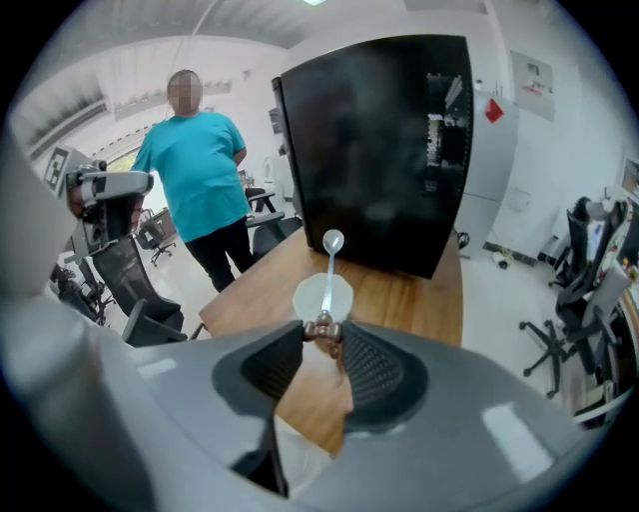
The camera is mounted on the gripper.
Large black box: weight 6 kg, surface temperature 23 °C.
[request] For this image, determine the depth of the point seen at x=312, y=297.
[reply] Approximately 0.267m.
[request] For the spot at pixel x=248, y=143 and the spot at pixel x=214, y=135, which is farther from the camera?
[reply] The spot at pixel x=248, y=143.
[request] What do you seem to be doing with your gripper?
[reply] Holding a spoon over a table
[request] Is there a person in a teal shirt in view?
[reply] Yes, there is.
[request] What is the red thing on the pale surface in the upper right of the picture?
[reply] It is a small, flat red diamond-shaped item.
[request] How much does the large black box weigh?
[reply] The large black box weighs 6 kg.
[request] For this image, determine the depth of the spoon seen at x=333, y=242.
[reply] Approximately 0.172m.
